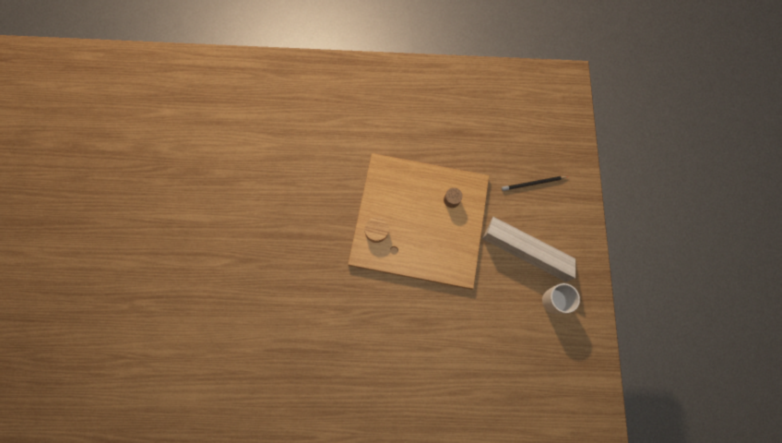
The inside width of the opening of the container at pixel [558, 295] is 1.6 in.
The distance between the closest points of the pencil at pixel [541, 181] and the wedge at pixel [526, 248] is 1.9 in.
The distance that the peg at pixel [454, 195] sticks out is 0.9 in.
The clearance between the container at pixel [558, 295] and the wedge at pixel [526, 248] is 0.6 in.
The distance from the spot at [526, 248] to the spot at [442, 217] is 5.7 in.
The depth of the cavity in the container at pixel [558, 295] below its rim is 1.7 in.
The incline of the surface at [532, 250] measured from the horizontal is 40°.
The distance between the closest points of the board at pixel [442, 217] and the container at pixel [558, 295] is 4.5 in.
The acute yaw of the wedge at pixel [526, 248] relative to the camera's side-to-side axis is 28°.
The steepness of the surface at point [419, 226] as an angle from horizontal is 0°.
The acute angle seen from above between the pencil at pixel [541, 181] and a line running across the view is 12°.
